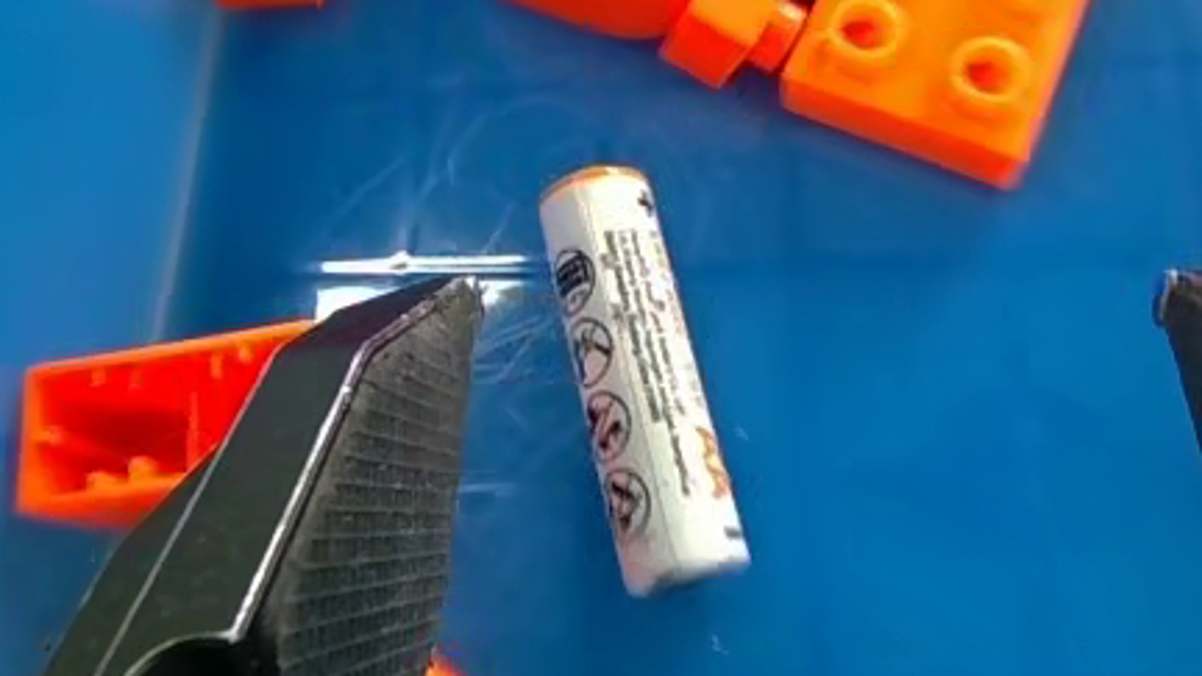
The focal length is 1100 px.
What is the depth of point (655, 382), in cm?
12.3
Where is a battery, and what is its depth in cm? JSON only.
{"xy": [641, 379], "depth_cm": 12.3}
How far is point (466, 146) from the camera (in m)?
0.147
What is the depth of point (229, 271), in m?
0.143
